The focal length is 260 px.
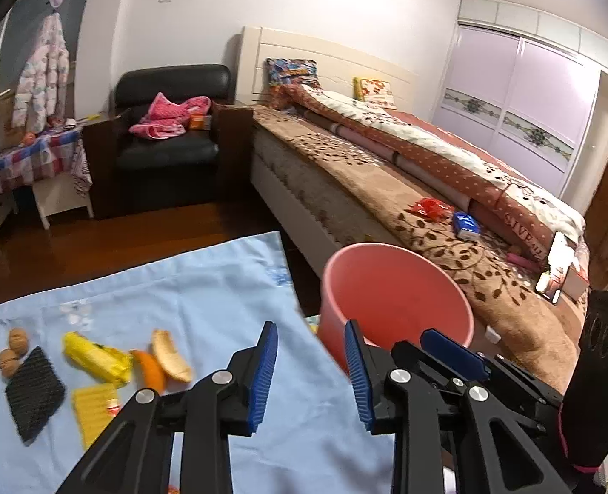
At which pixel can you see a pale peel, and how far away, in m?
[170, 357], 0.228 m

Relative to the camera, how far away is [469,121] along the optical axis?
2.26 m

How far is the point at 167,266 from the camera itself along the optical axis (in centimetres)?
32.3

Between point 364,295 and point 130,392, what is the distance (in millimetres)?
382

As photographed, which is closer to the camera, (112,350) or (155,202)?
(112,350)

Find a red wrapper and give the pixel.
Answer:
(428, 208)

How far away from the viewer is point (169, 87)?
1294mm

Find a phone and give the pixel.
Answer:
[555,268]

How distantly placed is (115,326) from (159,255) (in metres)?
0.91

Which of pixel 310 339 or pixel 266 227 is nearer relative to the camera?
pixel 310 339

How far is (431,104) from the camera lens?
8.206ft

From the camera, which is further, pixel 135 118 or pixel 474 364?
pixel 135 118

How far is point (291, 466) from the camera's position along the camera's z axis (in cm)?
17.2

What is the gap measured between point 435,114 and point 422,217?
2.90m

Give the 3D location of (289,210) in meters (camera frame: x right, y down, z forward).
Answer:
(-0.062, -0.152, 1.086)

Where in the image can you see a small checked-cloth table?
[26, 161]

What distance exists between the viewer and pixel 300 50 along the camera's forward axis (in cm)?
157.0

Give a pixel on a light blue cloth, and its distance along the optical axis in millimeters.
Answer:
[213,289], 321 millimeters

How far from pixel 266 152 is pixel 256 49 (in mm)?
987

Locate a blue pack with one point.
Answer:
(466, 225)

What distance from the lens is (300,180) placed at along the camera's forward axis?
0.96 metres

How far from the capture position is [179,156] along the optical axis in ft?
3.84

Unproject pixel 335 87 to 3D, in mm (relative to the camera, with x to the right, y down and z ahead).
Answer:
(250, -1328, 1870)
